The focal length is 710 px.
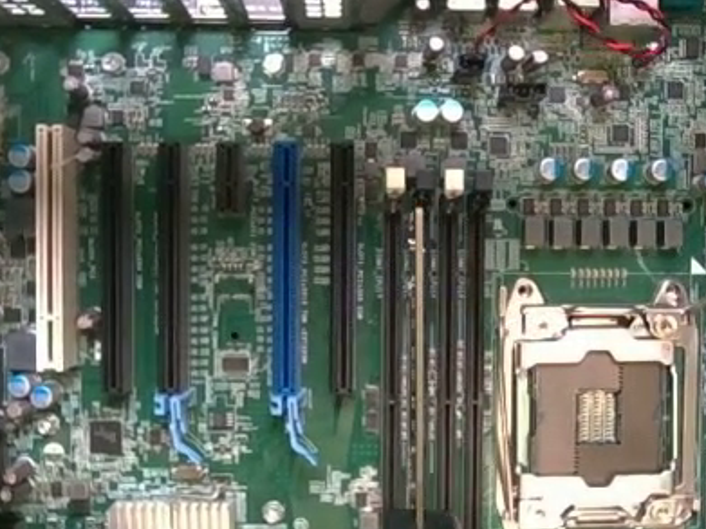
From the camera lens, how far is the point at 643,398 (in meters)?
0.267

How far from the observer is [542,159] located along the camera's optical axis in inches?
10.44

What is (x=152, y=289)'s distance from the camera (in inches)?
10.46

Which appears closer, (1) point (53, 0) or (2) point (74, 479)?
(1) point (53, 0)

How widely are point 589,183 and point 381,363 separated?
10.4cm

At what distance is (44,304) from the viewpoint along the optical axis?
25.1 cm

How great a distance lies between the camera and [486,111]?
0.875ft

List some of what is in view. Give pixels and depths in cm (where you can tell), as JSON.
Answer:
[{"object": "open CPU socket", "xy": [594, 421], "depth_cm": 26.7}, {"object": "ram", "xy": [421, 365]}, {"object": "white latches", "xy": [454, 179], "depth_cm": 24.7}]

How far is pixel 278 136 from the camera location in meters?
0.265

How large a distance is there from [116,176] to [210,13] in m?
0.067

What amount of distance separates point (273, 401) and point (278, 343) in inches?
0.82

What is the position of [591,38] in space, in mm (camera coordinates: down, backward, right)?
(-85, -265, 90)

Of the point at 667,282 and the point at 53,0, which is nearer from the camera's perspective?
the point at 53,0

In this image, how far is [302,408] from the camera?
0.266 metres

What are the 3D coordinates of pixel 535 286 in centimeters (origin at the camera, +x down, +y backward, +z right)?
(0.8, -26.6, 6.9)

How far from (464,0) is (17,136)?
0.558 ft

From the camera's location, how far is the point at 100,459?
0.267 metres
